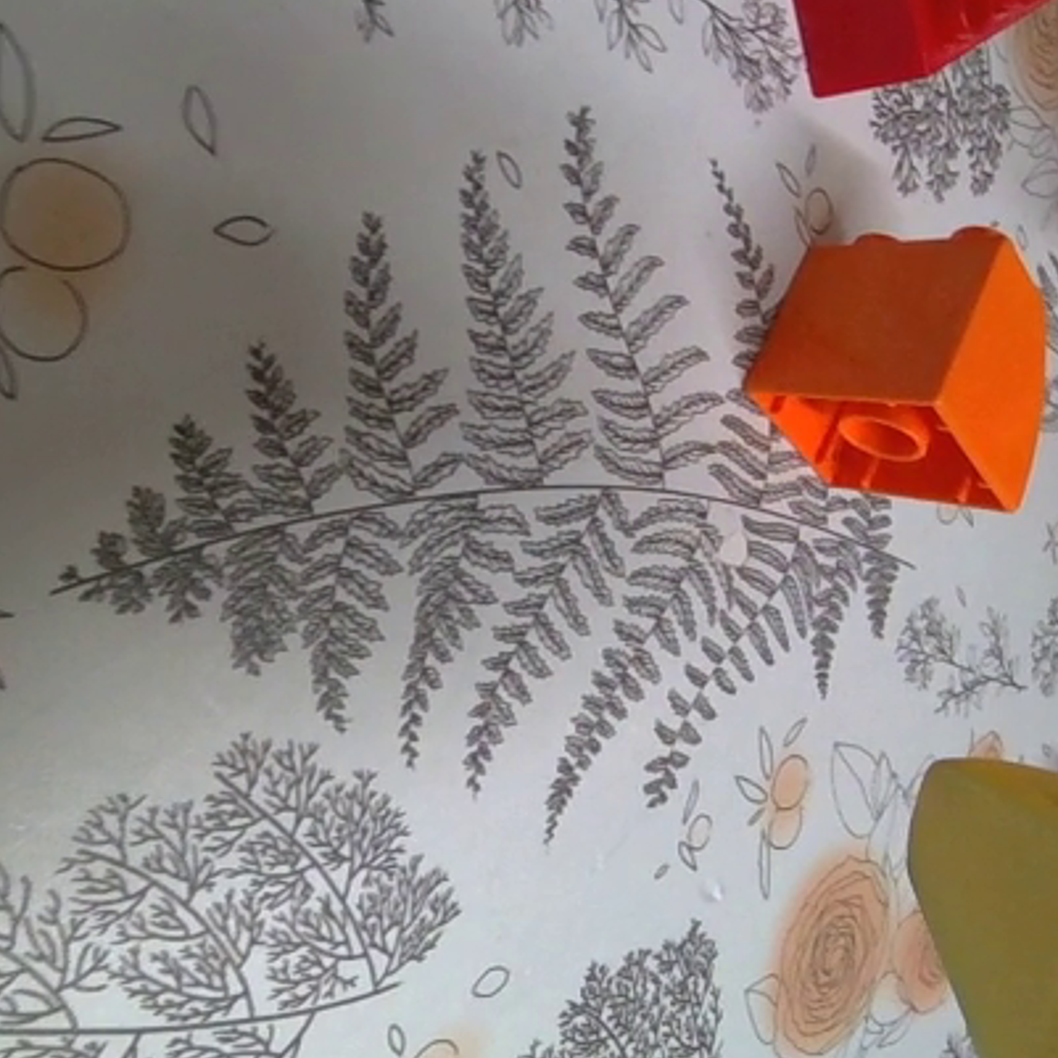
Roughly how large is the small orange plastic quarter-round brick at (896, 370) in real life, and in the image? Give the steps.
True size ≈ 4.2 cm
Endpoints: (879, 493), (915, 242)
Apparent size = √((915 − 879)² + (493 − 242)²) = 254 px
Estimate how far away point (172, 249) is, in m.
0.11
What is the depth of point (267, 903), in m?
0.12
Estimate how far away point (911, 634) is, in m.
0.20
